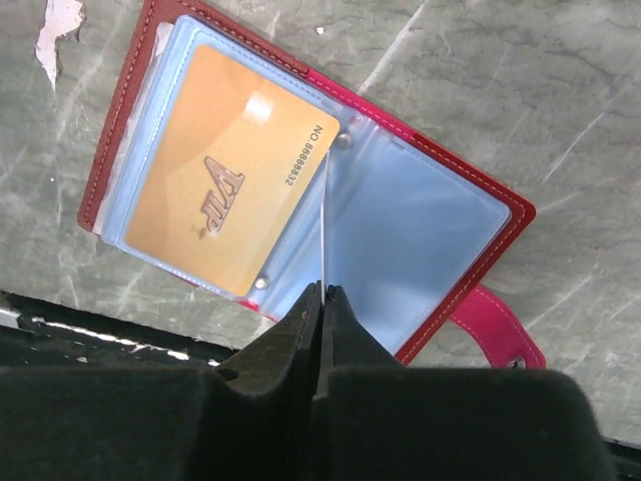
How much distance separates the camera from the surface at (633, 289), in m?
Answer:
0.182 metres
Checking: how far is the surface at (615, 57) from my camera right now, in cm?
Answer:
14.4 centimetres
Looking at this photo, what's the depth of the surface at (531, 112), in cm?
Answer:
15.4 centimetres
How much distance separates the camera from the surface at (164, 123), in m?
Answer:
0.156 metres
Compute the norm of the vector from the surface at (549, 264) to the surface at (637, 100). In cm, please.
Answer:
7.0 centimetres
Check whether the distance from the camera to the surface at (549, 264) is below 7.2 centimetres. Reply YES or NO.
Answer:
NO
